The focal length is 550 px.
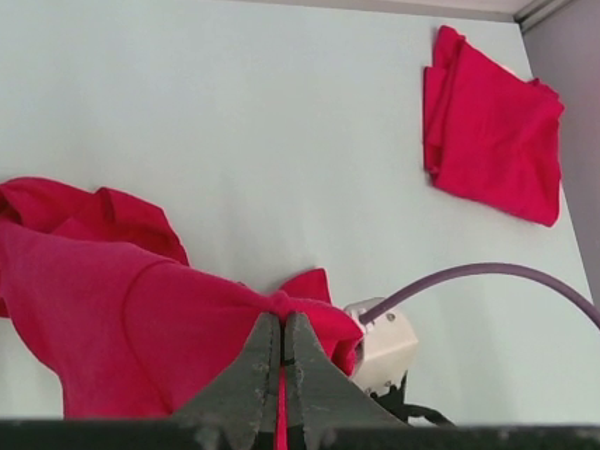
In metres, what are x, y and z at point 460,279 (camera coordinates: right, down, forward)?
(0.209, 0.072, 0.715)

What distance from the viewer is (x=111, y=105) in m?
0.560

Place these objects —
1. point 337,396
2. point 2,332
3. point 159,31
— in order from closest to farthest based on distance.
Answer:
point 337,396 → point 2,332 → point 159,31

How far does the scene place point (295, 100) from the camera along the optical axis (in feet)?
2.179

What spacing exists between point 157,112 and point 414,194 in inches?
13.17

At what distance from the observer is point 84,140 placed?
0.540 m

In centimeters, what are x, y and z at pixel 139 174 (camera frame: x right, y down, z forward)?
(-16.3, -5.1, 55.7)

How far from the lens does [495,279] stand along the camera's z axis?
743mm

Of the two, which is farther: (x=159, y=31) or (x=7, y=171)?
(x=159, y=31)

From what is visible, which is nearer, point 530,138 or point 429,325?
point 429,325

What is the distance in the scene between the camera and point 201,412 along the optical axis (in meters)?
0.079

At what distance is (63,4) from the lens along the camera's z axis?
22.19 inches

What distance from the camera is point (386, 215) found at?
0.685m

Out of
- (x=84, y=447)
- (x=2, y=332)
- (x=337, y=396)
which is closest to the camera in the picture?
(x=84, y=447)

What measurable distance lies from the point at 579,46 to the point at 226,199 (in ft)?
2.053

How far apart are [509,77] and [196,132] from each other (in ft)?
1.584

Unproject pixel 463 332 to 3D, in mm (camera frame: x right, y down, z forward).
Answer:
(209, 138, 698)

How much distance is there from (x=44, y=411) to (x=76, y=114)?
28.3 cm

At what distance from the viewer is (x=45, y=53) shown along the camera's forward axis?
543 mm

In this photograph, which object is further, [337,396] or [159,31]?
[159,31]

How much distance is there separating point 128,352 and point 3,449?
0.693 feet

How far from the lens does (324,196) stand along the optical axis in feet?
2.134

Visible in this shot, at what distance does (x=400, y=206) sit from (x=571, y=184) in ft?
1.218
